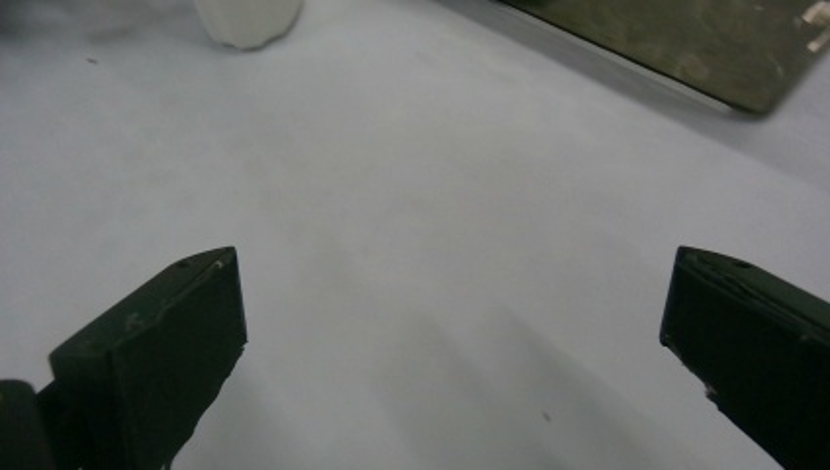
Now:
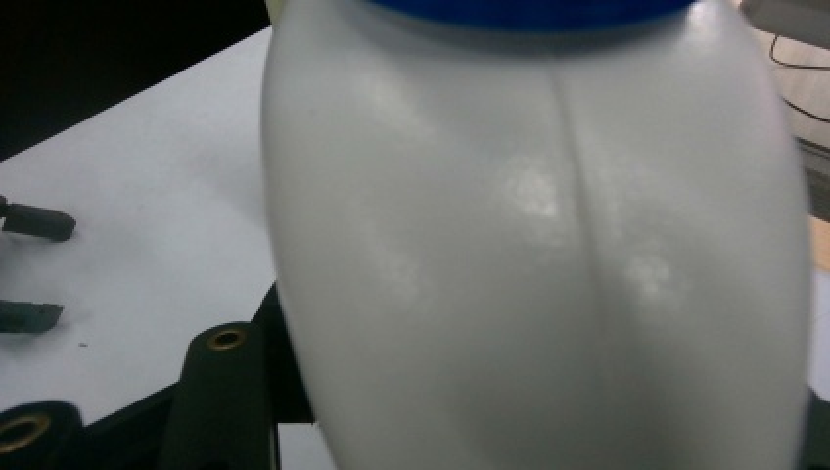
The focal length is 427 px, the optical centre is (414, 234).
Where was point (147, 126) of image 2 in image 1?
out of view
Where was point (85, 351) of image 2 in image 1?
[93, 68]
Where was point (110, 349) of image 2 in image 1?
[123, 68]
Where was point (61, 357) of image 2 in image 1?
[65, 72]
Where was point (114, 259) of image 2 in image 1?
out of view
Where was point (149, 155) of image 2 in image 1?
out of view
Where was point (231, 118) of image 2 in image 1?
out of view
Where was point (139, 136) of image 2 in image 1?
out of view
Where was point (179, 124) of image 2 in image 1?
out of view
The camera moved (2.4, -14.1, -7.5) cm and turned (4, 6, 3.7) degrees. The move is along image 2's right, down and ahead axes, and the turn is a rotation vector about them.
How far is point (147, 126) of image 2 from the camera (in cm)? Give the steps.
Match in image 1: out of view, so can't triangulate
Depth by eye ≈ 42.7 cm
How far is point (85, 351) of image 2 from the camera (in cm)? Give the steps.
Match in image 1: (93, 68)
Lens distortion: small
With the camera's turn undone = (93, 68) rotated by (-4, -6, -3.7) degrees = (16, 112)
Shift in y = 112 - 351 = -239 px
Pixels from centre = 112 - 234 = -122 px
Depth = (focal length × move down - pixels from centre × move ahead) / shift = (427 × (-14.1) - (-122) × (-7.5)) / (-239) = (-6020.7 - 915) / (-239) = -6935.7 / (-239) = 29.0 cm
